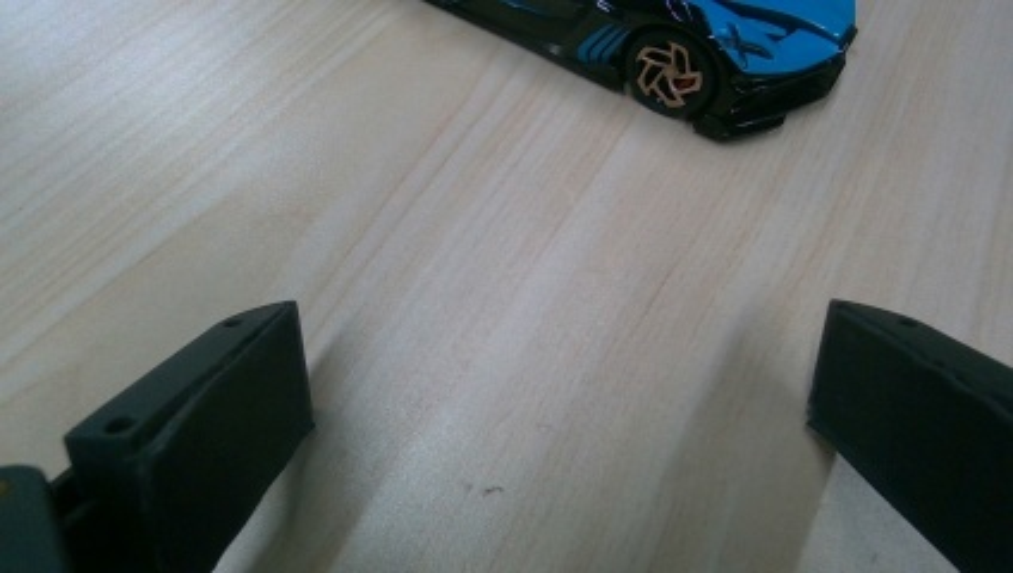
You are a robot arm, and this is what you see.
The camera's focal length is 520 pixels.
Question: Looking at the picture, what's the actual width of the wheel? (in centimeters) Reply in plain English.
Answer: 2.2 cm

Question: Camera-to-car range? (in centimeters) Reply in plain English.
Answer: Approximately 11.4 cm.

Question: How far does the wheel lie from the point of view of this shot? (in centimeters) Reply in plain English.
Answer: The camera is 12.2 cm from the wheel.

